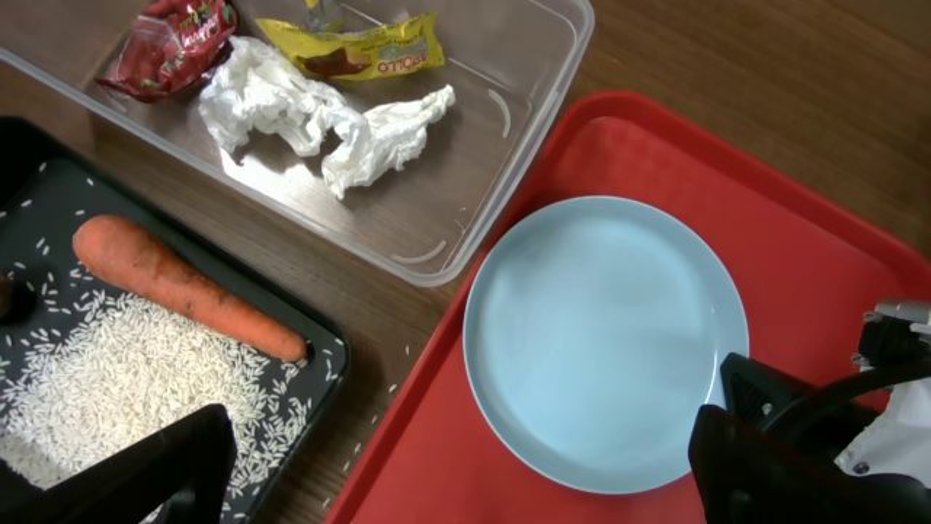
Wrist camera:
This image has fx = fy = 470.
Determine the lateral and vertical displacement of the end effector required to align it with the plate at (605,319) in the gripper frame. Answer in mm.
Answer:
Right by 95 mm, down by 102 mm.
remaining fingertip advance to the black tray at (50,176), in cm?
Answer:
23.7 cm.
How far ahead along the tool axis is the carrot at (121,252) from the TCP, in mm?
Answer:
179 mm.
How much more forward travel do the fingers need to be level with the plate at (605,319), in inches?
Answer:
7.8 in.
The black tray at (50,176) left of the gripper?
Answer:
Yes.
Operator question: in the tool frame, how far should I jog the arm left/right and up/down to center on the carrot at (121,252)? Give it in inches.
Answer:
Left by 8.0 in, down by 1.7 in.
